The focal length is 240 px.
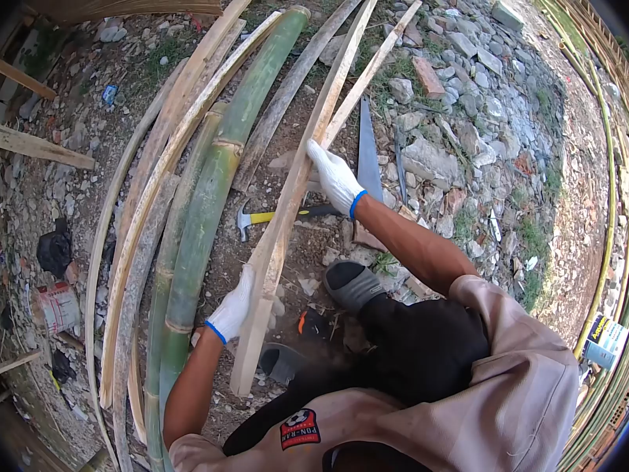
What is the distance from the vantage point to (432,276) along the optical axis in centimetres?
35.7

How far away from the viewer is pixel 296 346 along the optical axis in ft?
1.902

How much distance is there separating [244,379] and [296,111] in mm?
621

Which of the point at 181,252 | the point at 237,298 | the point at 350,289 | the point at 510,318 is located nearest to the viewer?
the point at 510,318

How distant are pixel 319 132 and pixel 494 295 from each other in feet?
1.328

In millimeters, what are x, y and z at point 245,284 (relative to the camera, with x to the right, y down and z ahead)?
(-120, 85, 406)

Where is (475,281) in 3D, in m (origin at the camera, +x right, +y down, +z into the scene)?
(0.213, 0.060, 0.264)

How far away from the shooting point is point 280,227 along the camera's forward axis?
0.406 meters

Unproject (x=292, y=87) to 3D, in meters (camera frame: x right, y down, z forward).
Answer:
(-0.054, -0.364, 0.513)

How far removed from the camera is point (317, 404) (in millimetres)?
260

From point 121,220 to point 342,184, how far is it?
1.884 feet

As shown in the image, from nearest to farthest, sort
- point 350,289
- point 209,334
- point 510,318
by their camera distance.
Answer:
point 510,318 < point 209,334 < point 350,289

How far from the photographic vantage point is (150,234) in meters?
0.493

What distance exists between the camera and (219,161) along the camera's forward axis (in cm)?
44.3

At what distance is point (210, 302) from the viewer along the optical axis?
21.50 inches

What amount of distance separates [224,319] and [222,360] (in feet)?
0.932

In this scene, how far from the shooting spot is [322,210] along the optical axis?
570 millimetres

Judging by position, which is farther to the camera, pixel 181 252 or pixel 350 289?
pixel 350 289

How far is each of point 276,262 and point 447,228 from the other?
0.472 metres

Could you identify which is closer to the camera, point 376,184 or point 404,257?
point 404,257

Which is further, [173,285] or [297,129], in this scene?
[297,129]

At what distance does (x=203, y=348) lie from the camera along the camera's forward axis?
33.8cm

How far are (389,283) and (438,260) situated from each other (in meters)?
0.264
